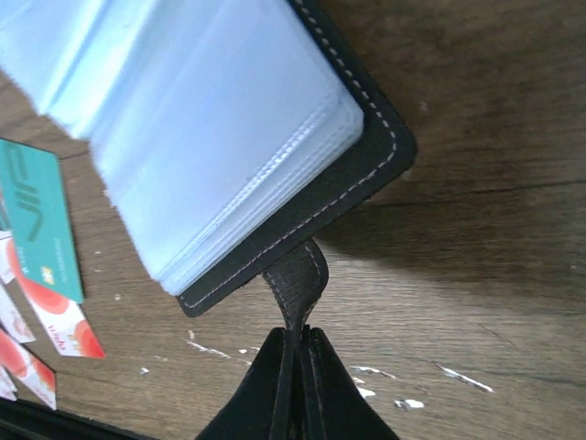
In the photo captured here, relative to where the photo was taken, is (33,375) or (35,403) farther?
(35,403)

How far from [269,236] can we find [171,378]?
0.459 feet

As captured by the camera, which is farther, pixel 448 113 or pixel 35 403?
pixel 35 403

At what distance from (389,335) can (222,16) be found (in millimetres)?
107

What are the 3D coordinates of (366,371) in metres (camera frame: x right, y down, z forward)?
(0.028, 0.055, 0.130)

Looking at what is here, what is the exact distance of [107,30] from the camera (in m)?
0.10

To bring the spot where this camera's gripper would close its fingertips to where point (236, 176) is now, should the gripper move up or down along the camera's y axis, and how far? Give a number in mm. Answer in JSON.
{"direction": "up", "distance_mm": 45}

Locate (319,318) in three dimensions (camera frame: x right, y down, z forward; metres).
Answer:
(0.010, 0.036, 0.131)

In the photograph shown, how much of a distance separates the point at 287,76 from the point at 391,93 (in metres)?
0.03

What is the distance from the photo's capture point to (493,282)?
0.10 m

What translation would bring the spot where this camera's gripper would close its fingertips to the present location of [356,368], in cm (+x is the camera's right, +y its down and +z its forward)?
(2.3, 2.1, 3.6)

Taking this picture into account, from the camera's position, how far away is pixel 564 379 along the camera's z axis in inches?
3.92

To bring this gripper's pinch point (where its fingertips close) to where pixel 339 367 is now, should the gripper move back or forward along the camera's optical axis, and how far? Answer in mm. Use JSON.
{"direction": "back", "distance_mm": 25}

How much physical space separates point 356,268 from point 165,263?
6.0cm

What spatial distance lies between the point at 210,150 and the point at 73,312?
0.573 ft

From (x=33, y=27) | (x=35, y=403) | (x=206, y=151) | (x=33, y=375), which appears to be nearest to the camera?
(x=206, y=151)

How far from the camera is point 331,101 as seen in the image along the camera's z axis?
0.239 feet

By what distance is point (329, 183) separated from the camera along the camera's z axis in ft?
0.27

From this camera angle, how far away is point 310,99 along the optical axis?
0.246ft

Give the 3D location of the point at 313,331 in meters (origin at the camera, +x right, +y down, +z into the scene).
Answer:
(0.006, 0.028, 0.089)

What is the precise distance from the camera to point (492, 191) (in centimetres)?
9.0

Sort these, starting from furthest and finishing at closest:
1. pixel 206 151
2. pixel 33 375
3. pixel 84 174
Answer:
pixel 33 375, pixel 84 174, pixel 206 151

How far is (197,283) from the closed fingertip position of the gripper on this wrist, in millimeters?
35

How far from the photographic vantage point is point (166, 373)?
19.2 centimetres

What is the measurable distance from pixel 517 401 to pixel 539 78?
0.305 ft

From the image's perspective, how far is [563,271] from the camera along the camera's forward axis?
0.09m

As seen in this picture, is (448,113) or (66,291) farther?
(66,291)
